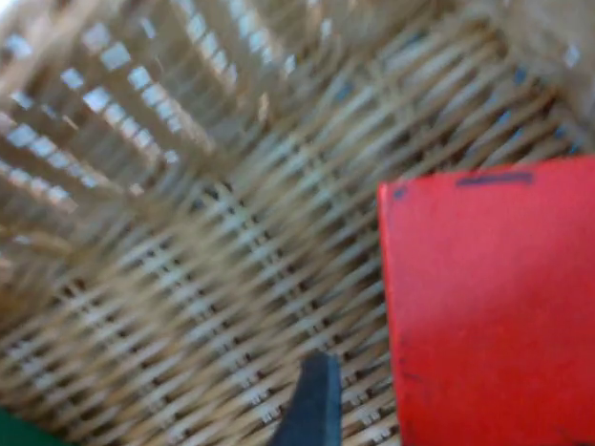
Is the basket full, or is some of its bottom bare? The basket is not full, as much of its bottom is bare.
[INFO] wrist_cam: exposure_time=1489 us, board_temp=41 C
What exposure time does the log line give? 1489 us
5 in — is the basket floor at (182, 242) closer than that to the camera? no
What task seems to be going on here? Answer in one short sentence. The gripper seems to be picking up or placing a red block in a basket.
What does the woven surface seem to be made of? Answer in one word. Wicker
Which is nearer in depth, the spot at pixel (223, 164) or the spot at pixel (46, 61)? the spot at pixel (46, 61)
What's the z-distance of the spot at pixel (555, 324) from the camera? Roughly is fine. 4 in
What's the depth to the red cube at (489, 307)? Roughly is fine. 4 in
